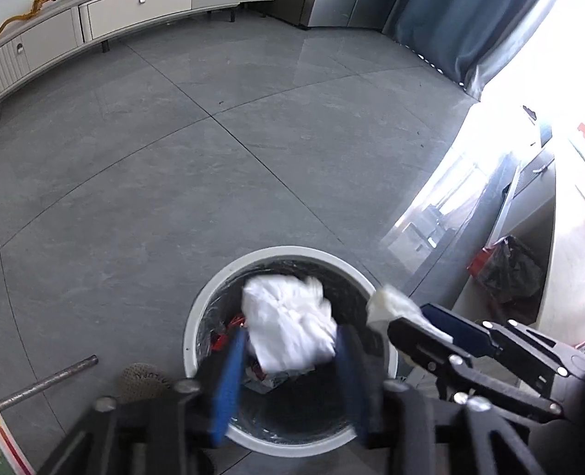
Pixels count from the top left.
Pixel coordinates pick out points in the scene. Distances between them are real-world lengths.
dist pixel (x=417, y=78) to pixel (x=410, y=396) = 186 cm.
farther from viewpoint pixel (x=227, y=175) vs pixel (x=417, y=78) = Pixel (x=417, y=78).
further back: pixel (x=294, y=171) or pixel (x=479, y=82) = Pixel (x=479, y=82).
